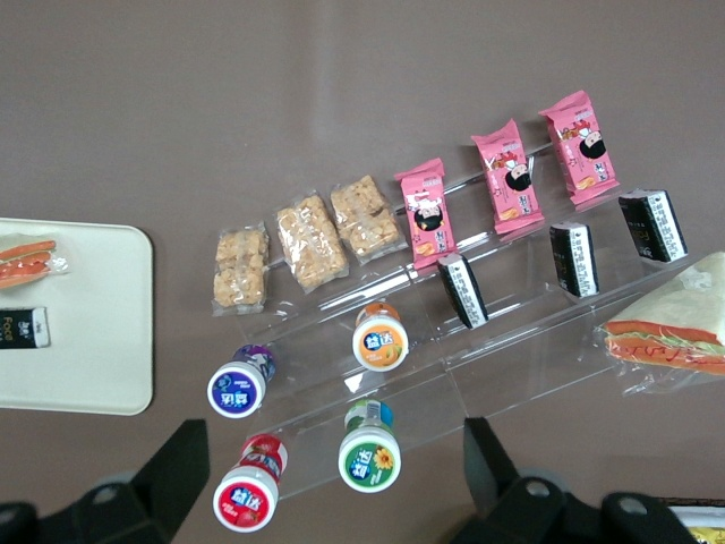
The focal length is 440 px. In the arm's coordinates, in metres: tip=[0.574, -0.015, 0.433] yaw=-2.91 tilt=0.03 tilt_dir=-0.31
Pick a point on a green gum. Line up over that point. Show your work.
Green gum: pixel (369, 459)
Where the gripper would land: (370, 275)
Error right in the image ~ 0.003 m
Error up in the image ~ -0.133 m
Image right, in the arm's axes = (cos(yaw), sin(yaw)) = (cos(-2.91), sin(-2.91)) = (-0.973, -0.230)
Image up, in the arm's axes = (-sin(yaw), cos(yaw)) = (0.230, -0.973)
Move = error right * image right + error up * image up = 0.003 * (-0.973, -0.230) + (-0.133) * (0.230, -0.973) = (-0.034, 0.129) m
Goal = tip + move = (0.574, -0.015) + (-0.034, 0.129) = (0.540, 0.114) m
Length of the move = sqrt((-0.034)**2 + 0.129**2) = 0.133 m
Lined up before moving (within 0.02 m)? 0.133 >= 0.02, so no
